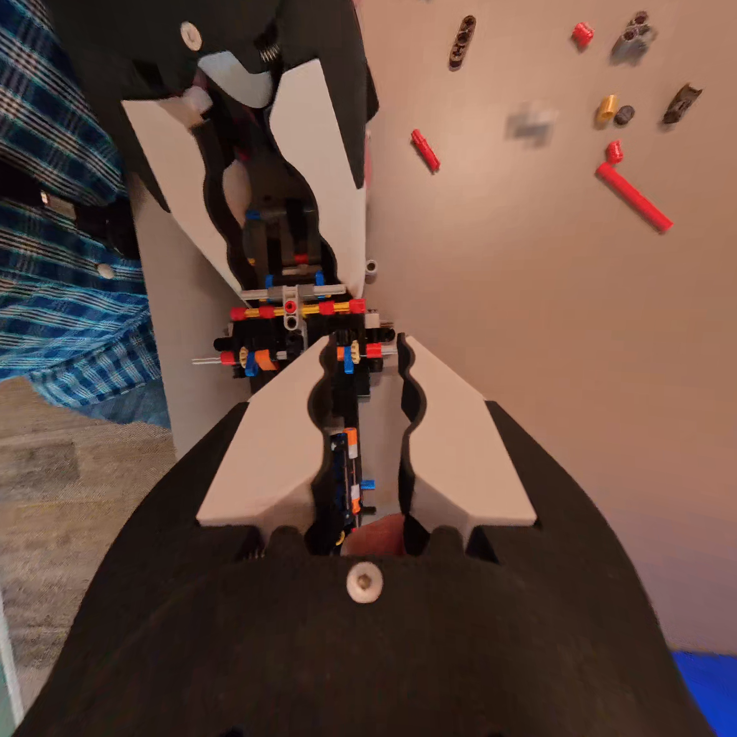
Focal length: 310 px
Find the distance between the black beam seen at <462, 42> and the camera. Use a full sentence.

The depth at the black beam seen at <462, 42> is 170 mm.

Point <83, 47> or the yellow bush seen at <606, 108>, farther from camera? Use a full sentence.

Seen from the camera, of point <83, 47> and the yellow bush seen at <606, 108> the further one is the yellow bush seen at <606, 108>.

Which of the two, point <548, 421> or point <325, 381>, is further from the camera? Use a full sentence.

Given point <548, 421> and point <325, 381>, the farther one from the lens is point <548, 421>.

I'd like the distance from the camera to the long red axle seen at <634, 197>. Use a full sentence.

By my estimate, the long red axle seen at <634, 197> is 161 mm from the camera.

